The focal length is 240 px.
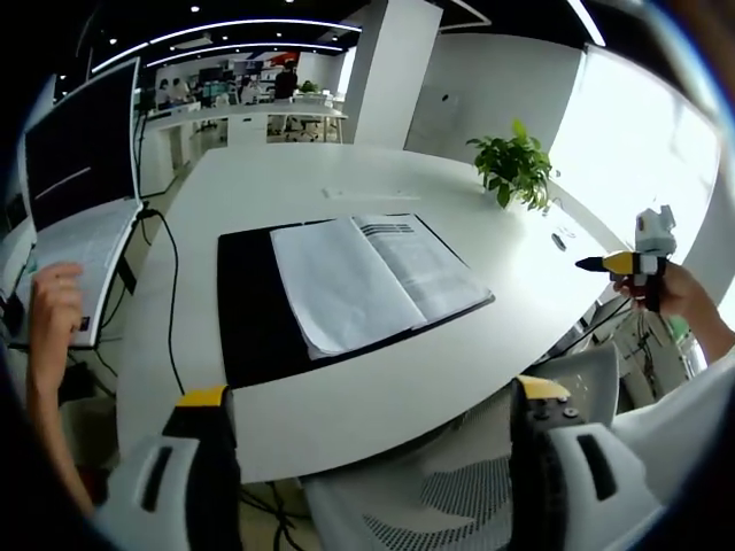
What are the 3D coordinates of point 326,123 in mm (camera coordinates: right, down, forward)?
(-690, -2394, 3220)

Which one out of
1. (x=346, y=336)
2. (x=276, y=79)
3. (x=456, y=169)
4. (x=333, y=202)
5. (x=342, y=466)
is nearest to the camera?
(x=342, y=466)

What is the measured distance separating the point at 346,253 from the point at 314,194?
10.33 inches

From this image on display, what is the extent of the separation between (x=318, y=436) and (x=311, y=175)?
71.6 cm

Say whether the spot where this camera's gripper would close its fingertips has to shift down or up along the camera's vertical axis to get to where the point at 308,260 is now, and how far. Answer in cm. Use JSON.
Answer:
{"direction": "up", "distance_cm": 8.7}

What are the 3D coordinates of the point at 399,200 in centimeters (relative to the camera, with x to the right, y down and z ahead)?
(8.5, -22.5, 69.5)

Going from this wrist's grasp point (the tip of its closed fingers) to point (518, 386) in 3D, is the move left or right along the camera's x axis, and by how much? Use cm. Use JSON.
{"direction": "right", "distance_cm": 6.7}

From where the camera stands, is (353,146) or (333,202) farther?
(353,146)

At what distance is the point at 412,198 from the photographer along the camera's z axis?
28.60 inches

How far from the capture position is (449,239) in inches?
23.10

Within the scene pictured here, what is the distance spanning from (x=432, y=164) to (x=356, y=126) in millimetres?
1929

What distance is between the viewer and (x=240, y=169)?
26.63 inches

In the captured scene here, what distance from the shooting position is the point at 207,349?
0.263m

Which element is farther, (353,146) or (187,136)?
(187,136)

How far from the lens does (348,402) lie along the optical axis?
0.264m

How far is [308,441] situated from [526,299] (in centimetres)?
52.6

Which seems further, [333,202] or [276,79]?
[276,79]

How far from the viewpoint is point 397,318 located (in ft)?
1.197

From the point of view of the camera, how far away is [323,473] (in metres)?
0.196

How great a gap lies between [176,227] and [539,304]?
87.4cm

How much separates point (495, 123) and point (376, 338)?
3013 mm

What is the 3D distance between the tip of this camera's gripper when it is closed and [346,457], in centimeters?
17.7

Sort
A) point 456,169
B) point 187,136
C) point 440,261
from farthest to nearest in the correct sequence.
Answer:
point 187,136, point 456,169, point 440,261

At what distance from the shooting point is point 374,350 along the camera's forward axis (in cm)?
32.4

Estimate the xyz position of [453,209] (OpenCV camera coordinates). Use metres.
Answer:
(0.269, -0.216, 0.739)

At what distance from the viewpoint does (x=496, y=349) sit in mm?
362

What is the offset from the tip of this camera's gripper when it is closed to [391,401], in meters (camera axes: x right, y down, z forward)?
(0.022, 0.099, 0.158)
